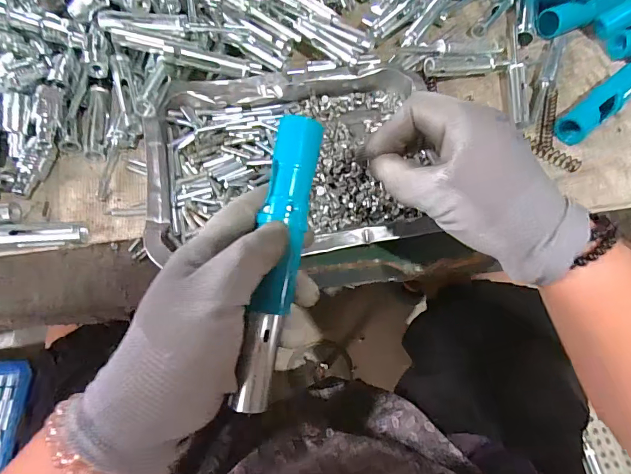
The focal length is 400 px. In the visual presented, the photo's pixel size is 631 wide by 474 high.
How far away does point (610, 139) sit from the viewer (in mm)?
399

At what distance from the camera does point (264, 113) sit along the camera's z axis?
1.240 ft

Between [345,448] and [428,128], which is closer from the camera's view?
[428,128]

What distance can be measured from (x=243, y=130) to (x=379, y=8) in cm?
20.8

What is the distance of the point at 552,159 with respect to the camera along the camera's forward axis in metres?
0.38

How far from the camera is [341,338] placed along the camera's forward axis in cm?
87.2

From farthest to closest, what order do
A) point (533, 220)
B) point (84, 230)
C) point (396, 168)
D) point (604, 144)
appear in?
point (604, 144) → point (84, 230) → point (396, 168) → point (533, 220)

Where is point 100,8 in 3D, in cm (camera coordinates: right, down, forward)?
(-19.1, -20.3, 35.6)

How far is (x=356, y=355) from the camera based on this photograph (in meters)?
0.86

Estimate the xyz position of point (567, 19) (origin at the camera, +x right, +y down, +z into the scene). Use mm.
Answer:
(289, -249, 459)

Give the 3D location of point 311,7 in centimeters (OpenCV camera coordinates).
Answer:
(-0.4, -23.8, 41.7)

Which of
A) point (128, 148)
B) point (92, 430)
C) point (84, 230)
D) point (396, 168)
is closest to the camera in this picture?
point (92, 430)

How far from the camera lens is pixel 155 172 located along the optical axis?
1.061ft

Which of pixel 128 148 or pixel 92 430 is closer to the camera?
pixel 92 430

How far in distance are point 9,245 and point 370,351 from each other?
2.303 feet

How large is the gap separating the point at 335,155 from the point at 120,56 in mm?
215

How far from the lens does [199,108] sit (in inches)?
14.28

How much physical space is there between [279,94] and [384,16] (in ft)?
0.51

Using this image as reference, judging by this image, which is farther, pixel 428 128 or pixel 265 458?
pixel 265 458

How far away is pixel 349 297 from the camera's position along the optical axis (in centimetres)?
90.0

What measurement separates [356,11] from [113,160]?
308 mm

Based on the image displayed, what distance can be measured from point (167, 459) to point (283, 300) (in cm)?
10.3

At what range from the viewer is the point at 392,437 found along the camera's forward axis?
1.438 feet
